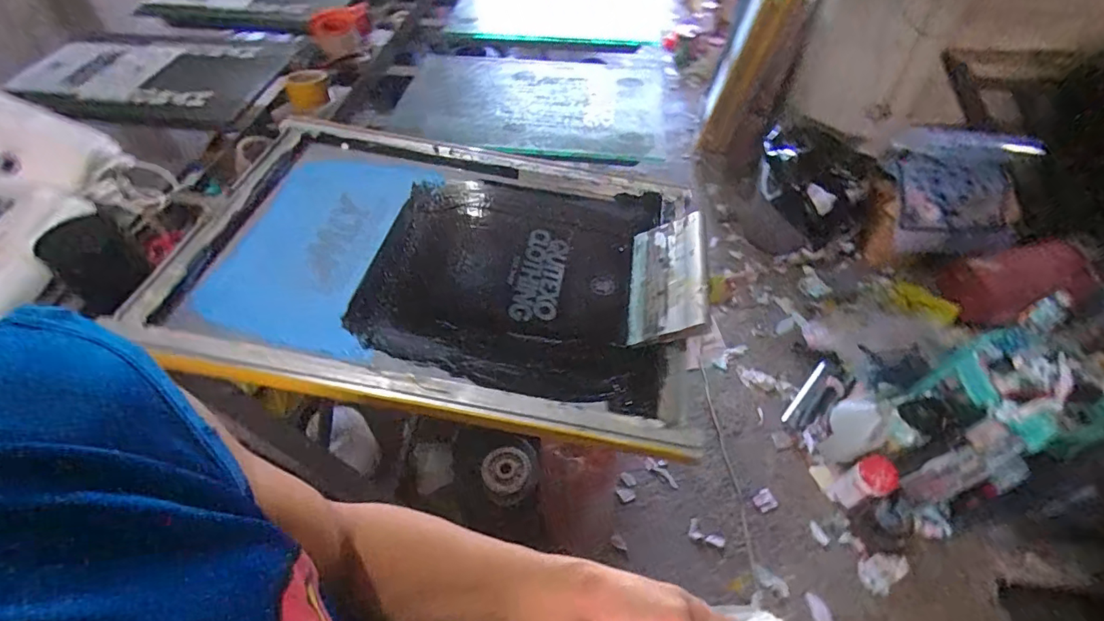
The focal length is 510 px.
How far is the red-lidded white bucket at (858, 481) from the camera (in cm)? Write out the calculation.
Edge pixels: (830, 498), (894, 463)
True size ~ 19.9 cm
Size in the image = sqrt((894 - 830)**2 + (498 - 463)**2) = 73 px
Distance = focal length * true size / size in the image = 510 * 19.9 / 73 = 139.0 cm
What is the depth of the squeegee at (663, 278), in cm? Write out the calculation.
Edge pixels: (664, 223), (669, 341)
True size ~ 17.8 cm
Size in the image = sqrt((669 - 664)**2 + (341 - 223)**2) = 118 px
Distance = focal length * true size / size in the image = 510 * 17.8 / 118 = 76.9 cm
